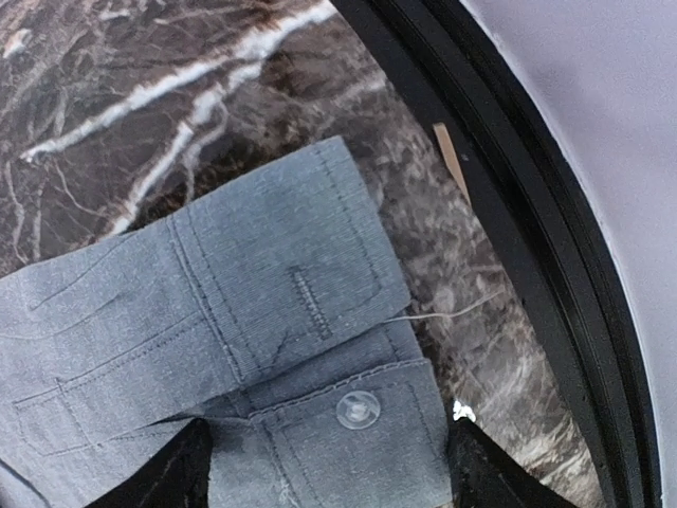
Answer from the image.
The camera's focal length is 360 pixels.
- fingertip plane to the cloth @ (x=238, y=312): 1.0 cm
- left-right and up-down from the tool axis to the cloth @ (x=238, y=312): Left by 2.3 cm and up by 3.7 cm
